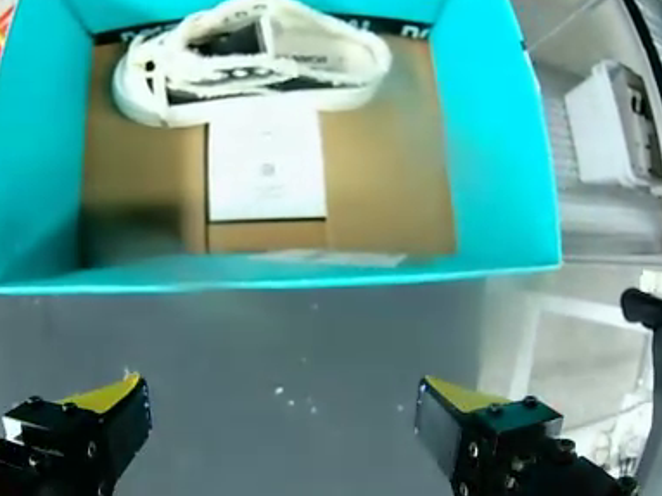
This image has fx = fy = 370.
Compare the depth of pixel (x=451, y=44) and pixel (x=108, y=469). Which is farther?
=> pixel (x=451, y=44)
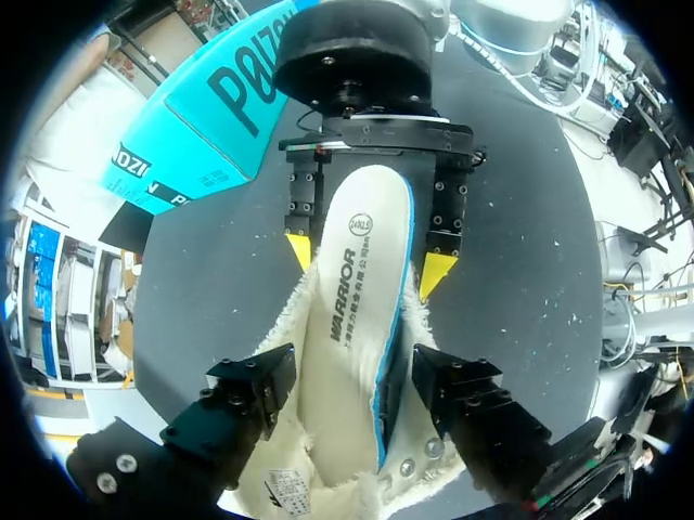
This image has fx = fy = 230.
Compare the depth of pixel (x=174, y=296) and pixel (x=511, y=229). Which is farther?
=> pixel (x=174, y=296)
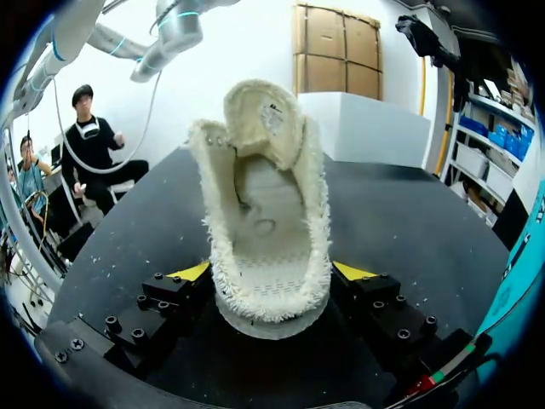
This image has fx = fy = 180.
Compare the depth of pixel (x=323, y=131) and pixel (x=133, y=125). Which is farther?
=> pixel (x=133, y=125)
